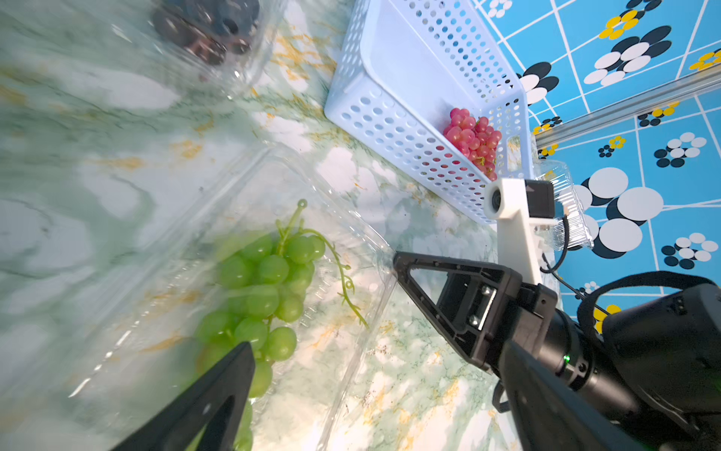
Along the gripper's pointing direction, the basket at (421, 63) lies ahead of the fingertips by 389 millimeters.
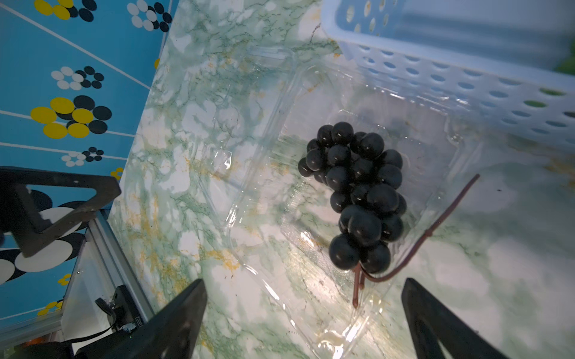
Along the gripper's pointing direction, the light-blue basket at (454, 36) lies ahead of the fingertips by 128 millimeters.
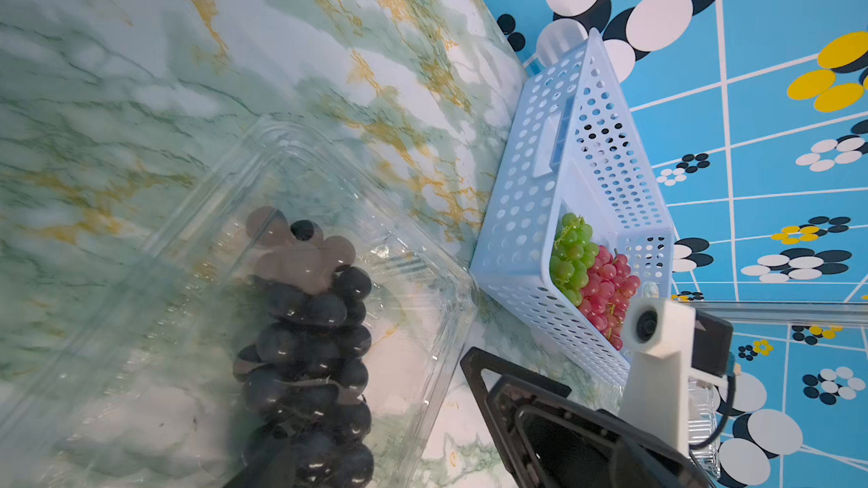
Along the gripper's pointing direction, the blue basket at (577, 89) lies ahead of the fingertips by 250 millimeters.
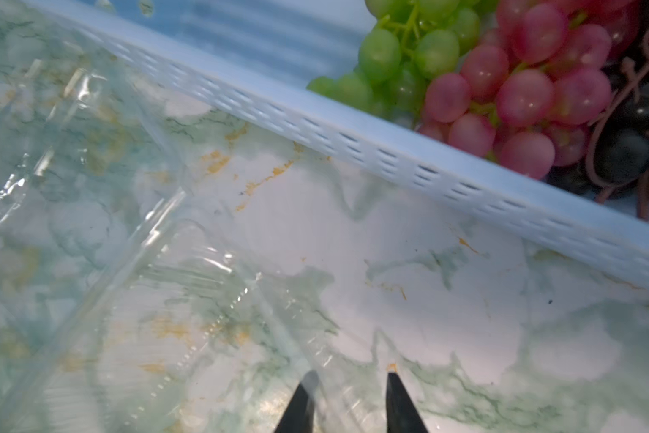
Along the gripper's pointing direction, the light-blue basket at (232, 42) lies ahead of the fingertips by 137 millimeters.
